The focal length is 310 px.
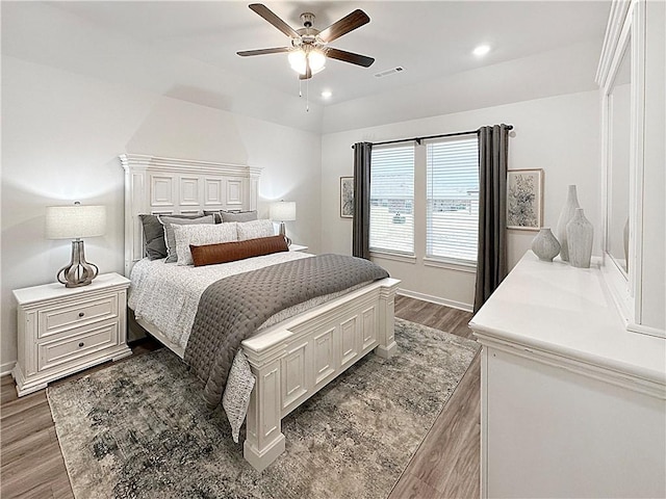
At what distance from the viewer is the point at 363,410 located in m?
2.21

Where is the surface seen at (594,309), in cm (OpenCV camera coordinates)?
(103, 24, 123)

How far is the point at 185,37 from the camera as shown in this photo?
283 cm

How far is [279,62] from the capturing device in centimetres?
338

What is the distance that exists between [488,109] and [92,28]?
13.3 ft

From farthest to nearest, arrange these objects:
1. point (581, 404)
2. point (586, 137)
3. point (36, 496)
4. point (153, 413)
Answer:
1. point (586, 137)
2. point (153, 413)
3. point (36, 496)
4. point (581, 404)

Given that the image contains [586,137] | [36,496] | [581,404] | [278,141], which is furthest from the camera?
[278,141]

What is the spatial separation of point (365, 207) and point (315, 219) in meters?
1.06

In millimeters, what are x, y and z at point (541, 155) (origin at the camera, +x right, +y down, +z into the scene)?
(2327, -1050, 3488)

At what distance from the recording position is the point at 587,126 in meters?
3.19

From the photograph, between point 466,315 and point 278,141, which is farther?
point 278,141

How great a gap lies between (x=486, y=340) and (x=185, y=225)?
3.07 metres

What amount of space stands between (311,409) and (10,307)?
2.68 metres

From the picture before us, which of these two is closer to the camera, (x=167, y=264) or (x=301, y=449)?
(x=301, y=449)

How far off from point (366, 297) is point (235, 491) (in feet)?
5.25

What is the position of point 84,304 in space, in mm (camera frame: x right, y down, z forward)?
(-2099, 462, 2645)

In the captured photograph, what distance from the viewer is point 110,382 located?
2514 mm

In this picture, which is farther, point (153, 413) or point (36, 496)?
point (153, 413)

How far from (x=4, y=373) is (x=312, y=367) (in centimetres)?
263

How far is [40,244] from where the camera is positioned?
2.75m

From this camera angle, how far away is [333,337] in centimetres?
237

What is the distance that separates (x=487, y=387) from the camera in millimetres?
1075

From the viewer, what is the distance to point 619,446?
0.86m
